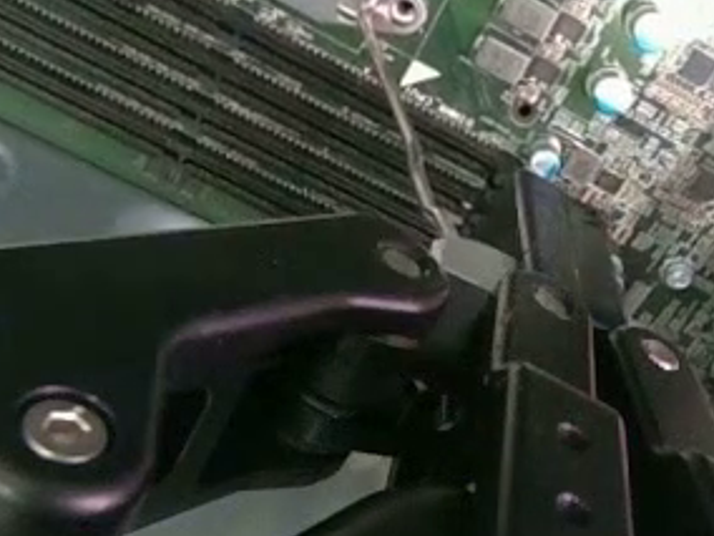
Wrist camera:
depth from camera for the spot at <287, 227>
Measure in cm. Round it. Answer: 11 cm
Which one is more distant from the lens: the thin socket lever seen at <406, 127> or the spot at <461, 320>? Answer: the thin socket lever seen at <406, 127>
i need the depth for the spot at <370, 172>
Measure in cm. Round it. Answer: 22 cm
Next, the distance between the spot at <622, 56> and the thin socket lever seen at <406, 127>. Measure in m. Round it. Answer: 0.05 m
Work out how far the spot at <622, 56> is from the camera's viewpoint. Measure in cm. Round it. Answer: 21 cm
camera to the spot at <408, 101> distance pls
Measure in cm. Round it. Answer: 22 cm
